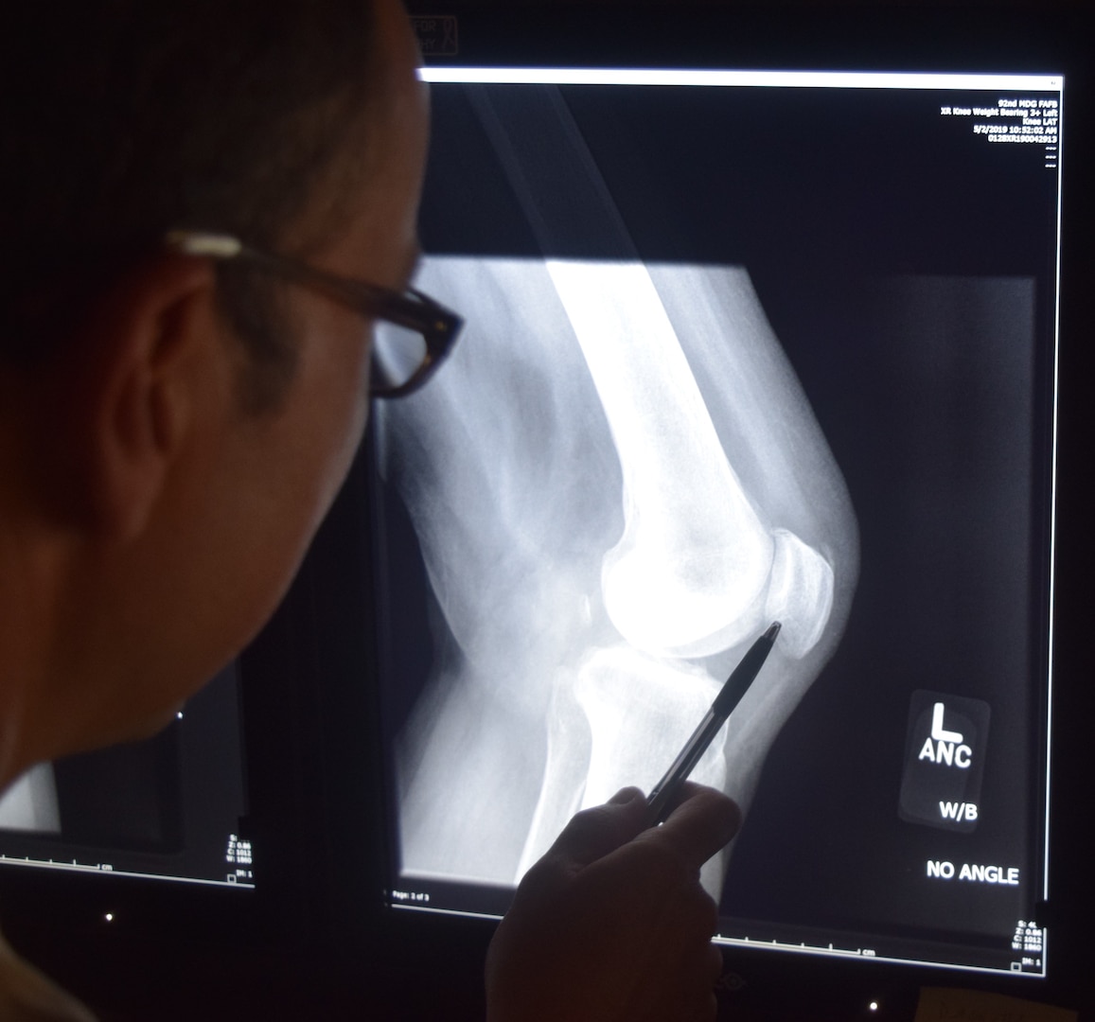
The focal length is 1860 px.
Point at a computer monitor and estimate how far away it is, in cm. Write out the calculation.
Position in the image: (733, 492)
Endpoints: (714, 71), (753, 945)
Span in the image = √((753 − 714)² + (945 − 71)²) = 875 px
Physical span ≈ 37.1 cm
Distance from the camera = focal length × physical span ÷ span in the image = 1860 × 37.1 ÷ 875 = 78.9 cm
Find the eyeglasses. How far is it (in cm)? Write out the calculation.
Position in the image: (395, 312)
Endpoints: (171, 231), (445, 356)
Span in the image = √((445 − 171)² + (356 − 231)²) = 301 px
Physical span ≈ 10.5 cm
Distance from the camera = focal length × physical span ÷ span in the image = 1860 × 10.5 ÷ 301 = 64.9 cm
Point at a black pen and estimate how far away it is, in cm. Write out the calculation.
Position in the image: (710, 724)
Endpoints: (650, 825), (778, 621)
Span in the image = √((778 − 650)² + (825 − 621)²) = 241 px
Physical span ≈ 10.2 cm
Distance from the camera = focal length × physical span ÷ span in the image = 1860 × 10.2 ÷ 241 = 78.7 cm
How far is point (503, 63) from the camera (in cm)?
78.8
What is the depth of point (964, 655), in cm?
77.0
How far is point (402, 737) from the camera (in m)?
0.841
